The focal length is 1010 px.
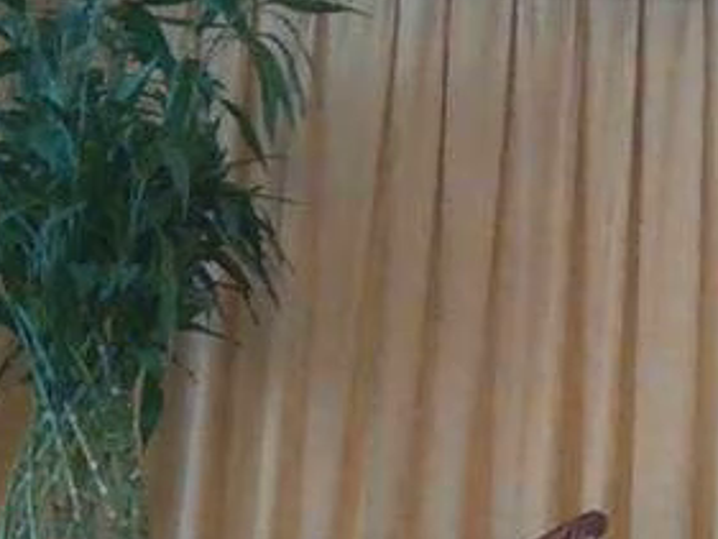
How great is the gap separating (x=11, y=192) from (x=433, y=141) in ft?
3.657

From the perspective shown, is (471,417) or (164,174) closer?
(164,174)

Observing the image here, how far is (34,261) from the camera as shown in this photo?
2.040 meters

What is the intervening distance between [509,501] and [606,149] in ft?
3.151

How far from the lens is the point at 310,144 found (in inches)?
110.96

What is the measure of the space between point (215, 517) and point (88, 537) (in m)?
0.638

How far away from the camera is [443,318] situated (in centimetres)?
264.5

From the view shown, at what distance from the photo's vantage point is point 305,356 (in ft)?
8.868

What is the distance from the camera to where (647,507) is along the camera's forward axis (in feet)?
7.934

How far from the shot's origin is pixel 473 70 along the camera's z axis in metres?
2.764

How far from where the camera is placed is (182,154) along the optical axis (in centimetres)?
197.4

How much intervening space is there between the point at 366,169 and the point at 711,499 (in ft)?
4.118

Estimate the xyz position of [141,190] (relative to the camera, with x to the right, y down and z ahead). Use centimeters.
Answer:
(-41.0, -14.9, 207.6)

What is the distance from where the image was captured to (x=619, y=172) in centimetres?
260.6

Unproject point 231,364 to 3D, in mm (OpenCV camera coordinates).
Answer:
(-327, 253, 2747)

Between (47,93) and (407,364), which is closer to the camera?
(47,93)

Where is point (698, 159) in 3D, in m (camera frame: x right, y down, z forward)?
(0.890, -0.293, 2.570)

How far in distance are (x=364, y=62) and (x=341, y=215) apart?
43.2 centimetres

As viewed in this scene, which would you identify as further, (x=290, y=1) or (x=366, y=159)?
(x=366, y=159)

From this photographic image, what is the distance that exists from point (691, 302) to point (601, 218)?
323mm

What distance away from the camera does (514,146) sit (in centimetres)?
269.7
